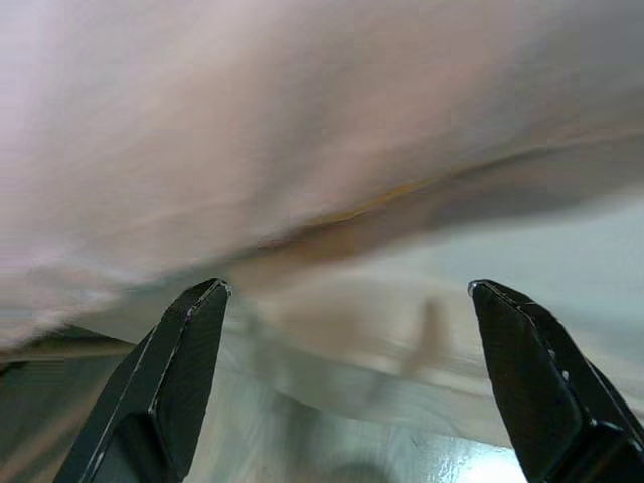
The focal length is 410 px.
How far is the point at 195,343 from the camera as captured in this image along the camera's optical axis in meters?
0.09

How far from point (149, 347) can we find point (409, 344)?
14.3 cm

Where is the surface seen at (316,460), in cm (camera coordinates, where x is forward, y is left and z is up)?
(49.9, 1.1, -27.0)

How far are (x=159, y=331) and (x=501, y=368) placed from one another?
0.254 feet

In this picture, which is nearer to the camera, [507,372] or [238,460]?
[507,372]

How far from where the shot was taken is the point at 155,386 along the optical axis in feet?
0.23

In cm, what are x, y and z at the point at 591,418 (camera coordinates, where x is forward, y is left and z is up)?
(6.5, -4.2, -2.8)

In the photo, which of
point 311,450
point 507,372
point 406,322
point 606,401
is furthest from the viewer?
point 311,450

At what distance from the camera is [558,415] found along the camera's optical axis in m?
0.07

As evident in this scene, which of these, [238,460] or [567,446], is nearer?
[567,446]

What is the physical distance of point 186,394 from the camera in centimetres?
8.0

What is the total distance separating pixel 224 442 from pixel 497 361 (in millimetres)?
525

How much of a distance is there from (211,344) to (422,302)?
10.4 cm

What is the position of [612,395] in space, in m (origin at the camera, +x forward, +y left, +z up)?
(0.069, -0.049, -0.027)

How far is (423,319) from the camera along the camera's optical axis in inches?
7.20

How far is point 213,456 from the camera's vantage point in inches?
20.75

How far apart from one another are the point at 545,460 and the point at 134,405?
0.07 meters

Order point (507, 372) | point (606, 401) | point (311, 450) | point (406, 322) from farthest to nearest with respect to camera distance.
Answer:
point (311, 450) > point (406, 322) > point (507, 372) > point (606, 401)

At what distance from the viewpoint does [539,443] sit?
0.258 feet

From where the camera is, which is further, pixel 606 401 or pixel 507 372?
pixel 507 372

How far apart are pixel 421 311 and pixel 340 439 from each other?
39.4cm

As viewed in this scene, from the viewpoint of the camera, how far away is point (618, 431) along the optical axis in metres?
0.06

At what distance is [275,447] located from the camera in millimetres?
517
